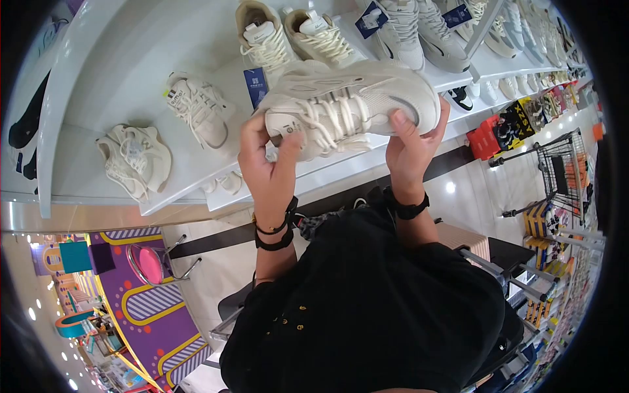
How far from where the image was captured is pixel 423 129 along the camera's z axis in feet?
0.63

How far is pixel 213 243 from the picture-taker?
5.628 feet

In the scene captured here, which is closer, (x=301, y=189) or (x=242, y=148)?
(x=242, y=148)

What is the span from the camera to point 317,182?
4.491 feet

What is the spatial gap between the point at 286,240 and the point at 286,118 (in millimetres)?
211

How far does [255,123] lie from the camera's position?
0.20 meters

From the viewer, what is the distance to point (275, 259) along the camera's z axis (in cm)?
35.1

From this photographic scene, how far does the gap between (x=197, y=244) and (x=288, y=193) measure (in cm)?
180.2

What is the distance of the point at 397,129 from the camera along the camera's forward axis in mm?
196

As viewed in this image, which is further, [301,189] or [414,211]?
[301,189]

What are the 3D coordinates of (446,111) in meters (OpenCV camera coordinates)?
(0.179, -0.093, 0.195)

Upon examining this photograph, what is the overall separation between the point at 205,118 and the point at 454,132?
1534 millimetres

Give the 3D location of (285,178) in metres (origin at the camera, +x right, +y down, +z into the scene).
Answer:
(-0.022, -0.008, 0.230)

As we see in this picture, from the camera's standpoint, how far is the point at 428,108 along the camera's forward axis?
0.17m

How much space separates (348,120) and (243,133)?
0.11 metres

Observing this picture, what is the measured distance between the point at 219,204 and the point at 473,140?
5.507 ft

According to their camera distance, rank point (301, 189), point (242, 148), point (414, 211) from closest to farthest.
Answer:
point (242, 148), point (414, 211), point (301, 189)

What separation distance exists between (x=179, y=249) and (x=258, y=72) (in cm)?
197.6

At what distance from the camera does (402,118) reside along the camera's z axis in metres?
0.19

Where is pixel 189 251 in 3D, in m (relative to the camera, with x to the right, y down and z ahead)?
(-1.129, 0.650, 1.659)

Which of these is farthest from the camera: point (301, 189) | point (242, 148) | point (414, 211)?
point (301, 189)

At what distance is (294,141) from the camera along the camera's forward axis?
21.1 cm
